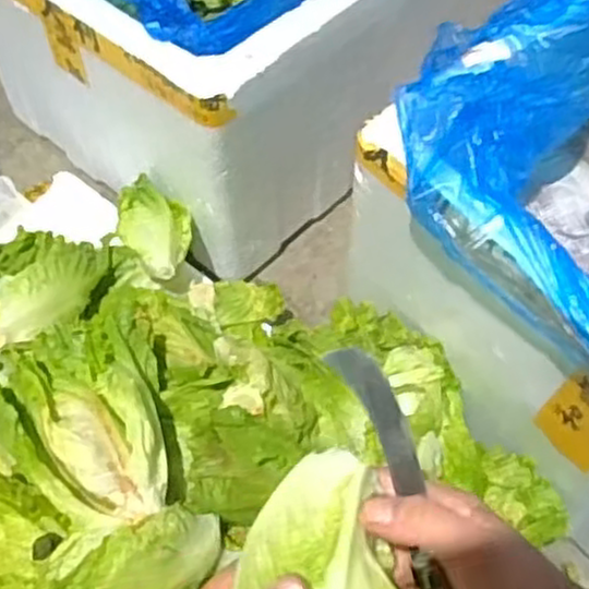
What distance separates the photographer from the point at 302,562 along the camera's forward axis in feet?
1.132

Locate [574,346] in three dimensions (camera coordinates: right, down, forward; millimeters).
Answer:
(194, 36, 576)

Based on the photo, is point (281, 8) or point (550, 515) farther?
point (281, 8)

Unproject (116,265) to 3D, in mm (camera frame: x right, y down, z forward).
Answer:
(-190, -31, 860)

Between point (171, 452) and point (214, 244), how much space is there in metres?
0.326

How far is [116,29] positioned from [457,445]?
1.587 ft

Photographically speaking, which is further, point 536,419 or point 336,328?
point 336,328

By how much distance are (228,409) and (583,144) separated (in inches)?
17.13

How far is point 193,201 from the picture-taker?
2.838 ft

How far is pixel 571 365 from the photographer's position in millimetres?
603

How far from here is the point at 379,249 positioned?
75.7 centimetres

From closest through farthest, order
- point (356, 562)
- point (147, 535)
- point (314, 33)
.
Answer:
point (356, 562), point (147, 535), point (314, 33)

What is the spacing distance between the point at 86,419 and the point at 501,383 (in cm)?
35.1

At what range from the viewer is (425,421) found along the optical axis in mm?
676

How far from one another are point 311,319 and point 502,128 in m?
0.371

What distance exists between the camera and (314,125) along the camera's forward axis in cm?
87.6

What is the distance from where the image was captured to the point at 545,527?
68.6 centimetres

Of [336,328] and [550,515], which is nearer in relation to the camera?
[550,515]

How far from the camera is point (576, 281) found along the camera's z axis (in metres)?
0.583

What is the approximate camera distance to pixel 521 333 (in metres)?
0.635

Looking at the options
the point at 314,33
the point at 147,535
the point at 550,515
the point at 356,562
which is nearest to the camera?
the point at 356,562

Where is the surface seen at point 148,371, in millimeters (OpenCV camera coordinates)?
(-118, 62, 652)

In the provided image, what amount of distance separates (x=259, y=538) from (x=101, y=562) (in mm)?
228
